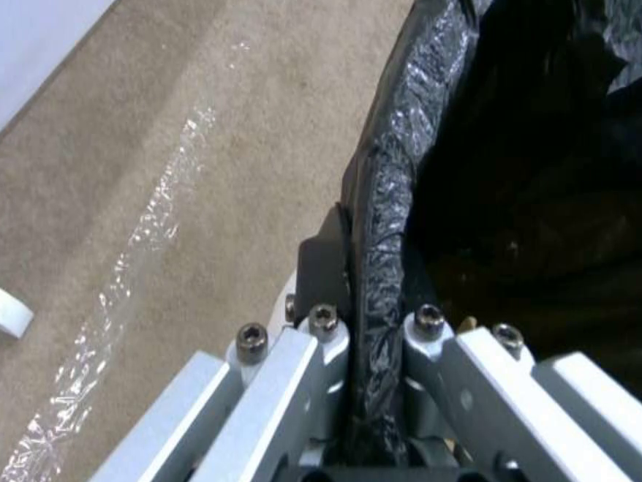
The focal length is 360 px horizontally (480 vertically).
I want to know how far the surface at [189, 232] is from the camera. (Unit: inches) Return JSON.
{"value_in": 20.9}
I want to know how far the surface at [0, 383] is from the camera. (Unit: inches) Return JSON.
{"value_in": 15.4}
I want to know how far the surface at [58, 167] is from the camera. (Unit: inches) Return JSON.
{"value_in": 19.3}
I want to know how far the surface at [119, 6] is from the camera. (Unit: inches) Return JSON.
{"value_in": 24.3}
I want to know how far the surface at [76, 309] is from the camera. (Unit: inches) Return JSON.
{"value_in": 17.4}
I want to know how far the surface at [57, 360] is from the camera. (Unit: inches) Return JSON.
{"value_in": 16.4}
